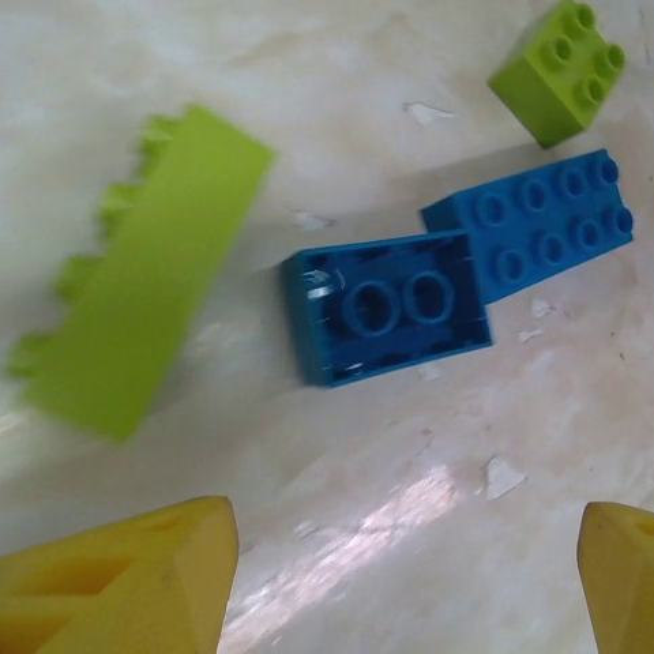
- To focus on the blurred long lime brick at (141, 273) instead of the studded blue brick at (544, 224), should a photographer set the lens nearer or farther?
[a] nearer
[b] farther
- [a]
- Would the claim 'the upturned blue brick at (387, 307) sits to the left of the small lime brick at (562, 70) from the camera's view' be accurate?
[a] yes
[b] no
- [a]
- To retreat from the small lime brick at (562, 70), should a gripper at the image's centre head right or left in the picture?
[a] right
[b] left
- [b]
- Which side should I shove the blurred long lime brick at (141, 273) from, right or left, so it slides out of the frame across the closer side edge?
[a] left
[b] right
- [b]
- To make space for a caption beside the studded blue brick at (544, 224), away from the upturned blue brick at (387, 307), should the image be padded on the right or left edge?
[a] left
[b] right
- [b]
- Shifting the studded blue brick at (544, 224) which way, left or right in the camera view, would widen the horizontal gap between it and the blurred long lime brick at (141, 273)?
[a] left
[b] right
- [b]
